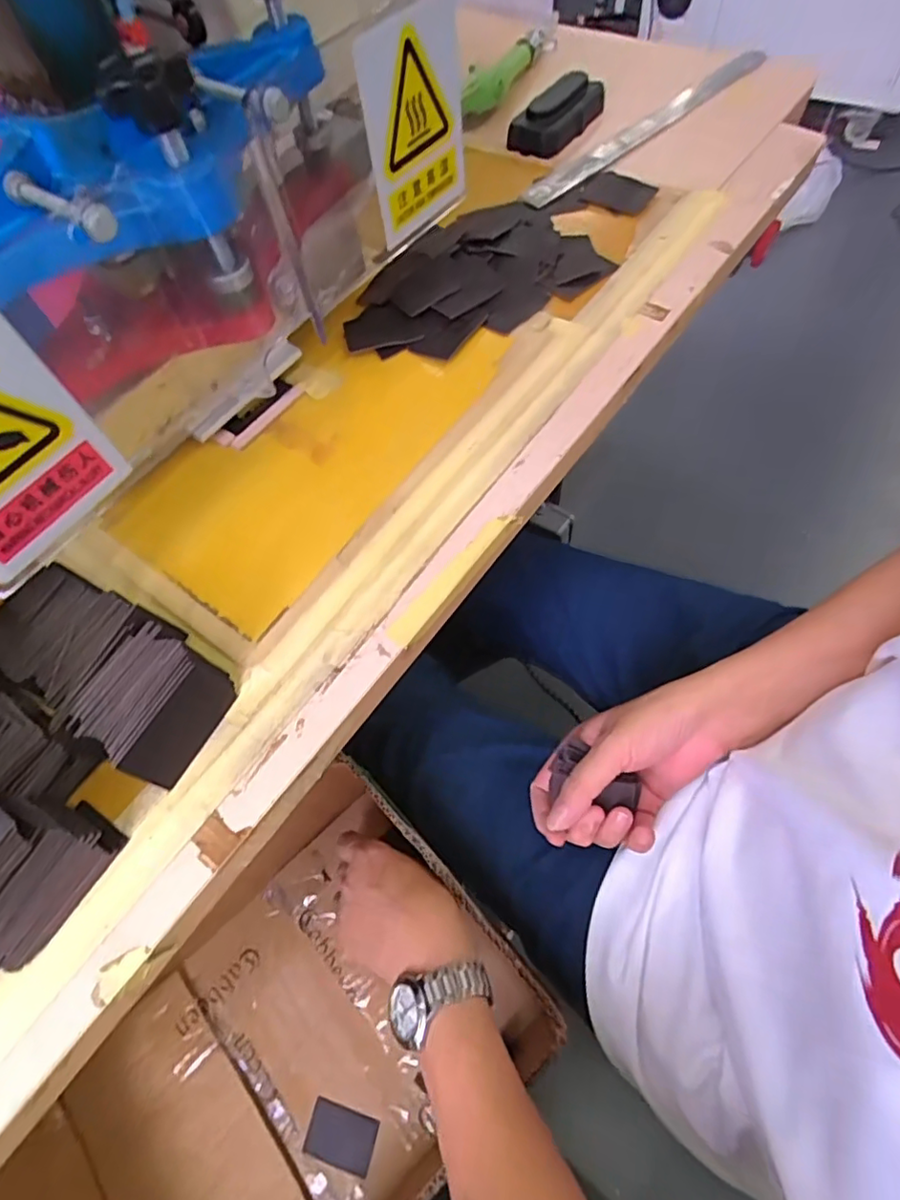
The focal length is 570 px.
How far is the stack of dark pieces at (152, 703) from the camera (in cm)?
28.4
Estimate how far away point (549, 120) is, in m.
0.507
